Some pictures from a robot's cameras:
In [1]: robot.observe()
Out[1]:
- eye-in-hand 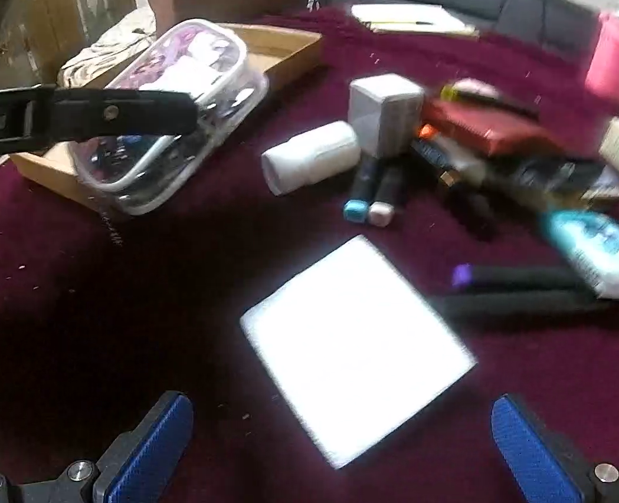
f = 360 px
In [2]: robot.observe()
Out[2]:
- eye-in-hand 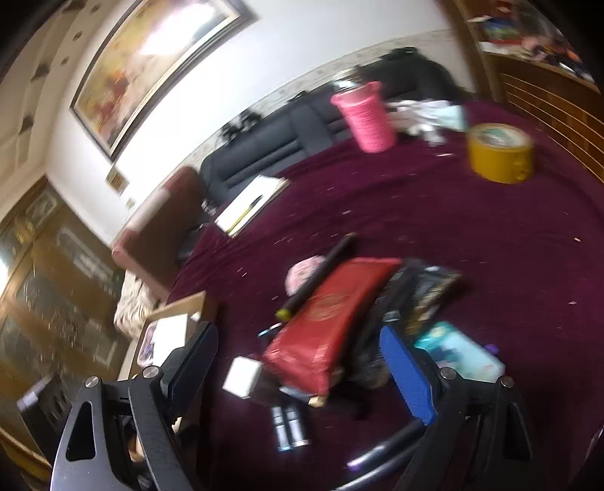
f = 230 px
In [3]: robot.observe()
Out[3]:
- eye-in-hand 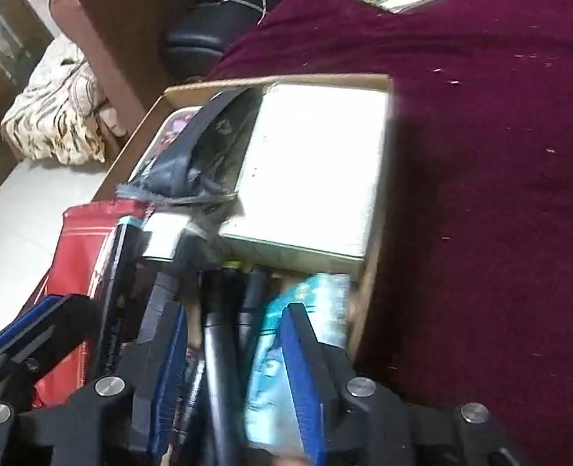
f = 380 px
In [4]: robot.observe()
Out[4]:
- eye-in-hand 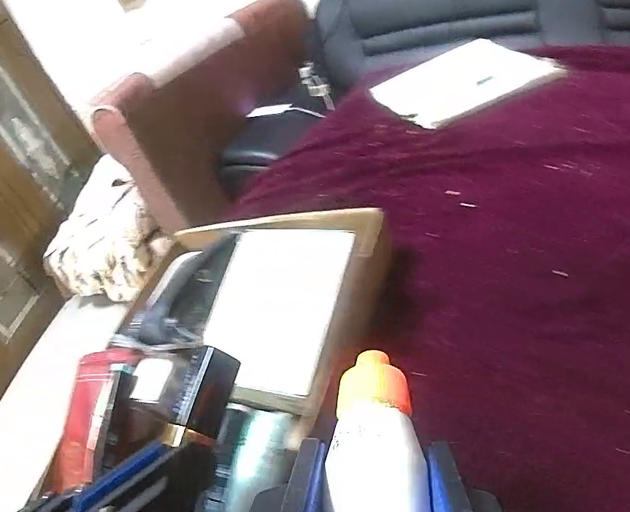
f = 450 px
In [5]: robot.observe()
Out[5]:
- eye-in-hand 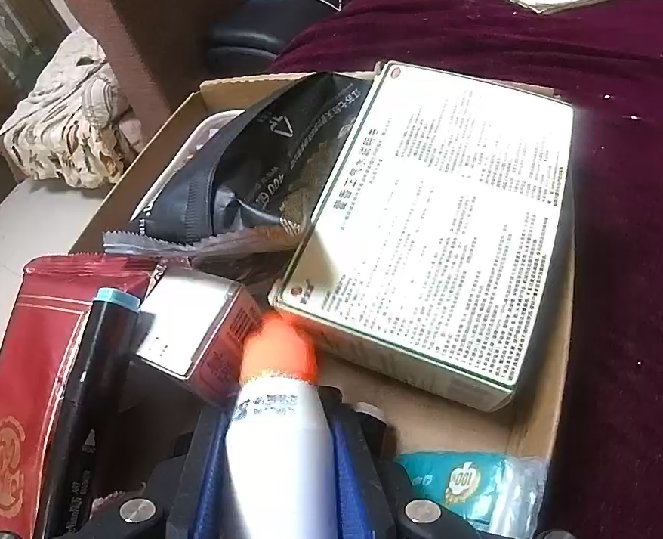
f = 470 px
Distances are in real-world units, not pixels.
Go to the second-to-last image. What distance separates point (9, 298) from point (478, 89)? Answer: About 121.4 in.
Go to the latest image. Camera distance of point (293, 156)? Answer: It's roughly 5.9 in from the lens.
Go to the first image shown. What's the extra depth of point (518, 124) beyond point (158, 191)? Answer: By about 2.6 in.
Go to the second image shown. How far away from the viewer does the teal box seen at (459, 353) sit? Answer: That's 5.2 in.
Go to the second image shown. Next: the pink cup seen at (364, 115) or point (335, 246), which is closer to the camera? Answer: That's point (335, 246).
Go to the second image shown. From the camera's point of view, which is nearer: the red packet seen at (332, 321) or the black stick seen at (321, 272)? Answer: That would be the red packet.
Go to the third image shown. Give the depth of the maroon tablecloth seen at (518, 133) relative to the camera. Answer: It's about 9.2 in away.
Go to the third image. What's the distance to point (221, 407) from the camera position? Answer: Somewhere near 6.0 in.
